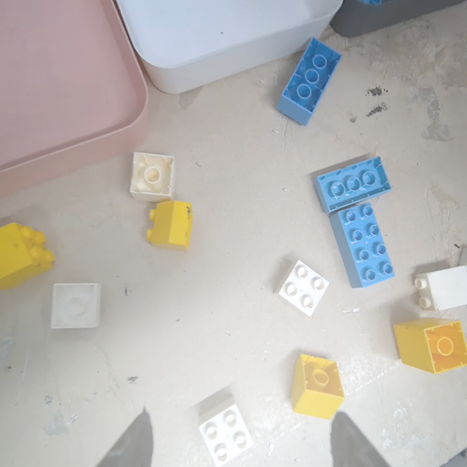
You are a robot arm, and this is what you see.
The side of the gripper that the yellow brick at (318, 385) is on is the right.
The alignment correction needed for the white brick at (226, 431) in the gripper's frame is 10 mm to the left and 121 mm down.
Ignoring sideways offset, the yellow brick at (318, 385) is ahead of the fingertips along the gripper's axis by 100 mm.
